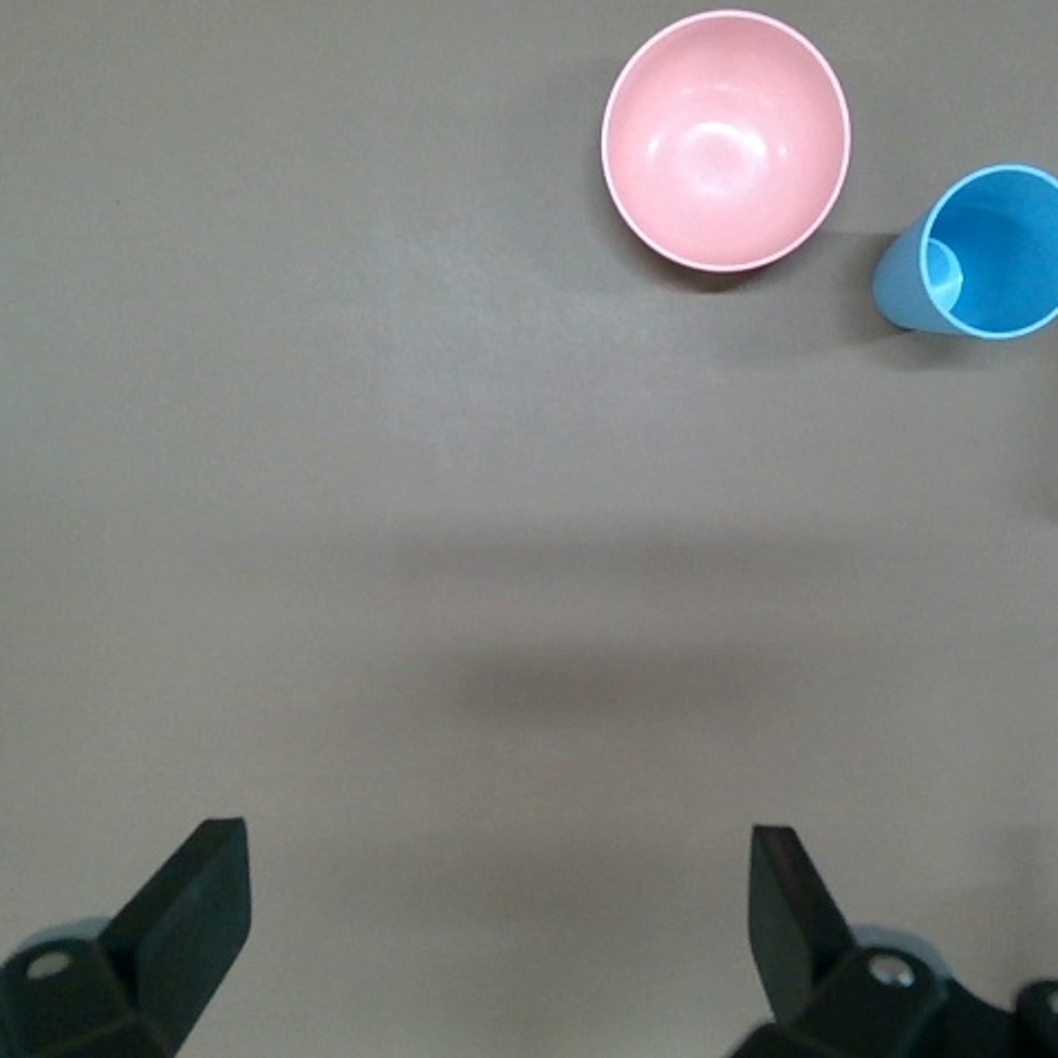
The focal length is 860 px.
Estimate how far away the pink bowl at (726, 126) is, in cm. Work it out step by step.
Real size ≈ 13.5 cm
Opposite edges: (602, 141), (849, 141)
Size in pixels = 849 - 602 = 247 px
Distance from the camera = focal length · real size / size in pixels = 860 · 13.5 / 247 = 47.0 cm
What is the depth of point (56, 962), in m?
0.11
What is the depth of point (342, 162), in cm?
51.5
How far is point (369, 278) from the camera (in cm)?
52.4
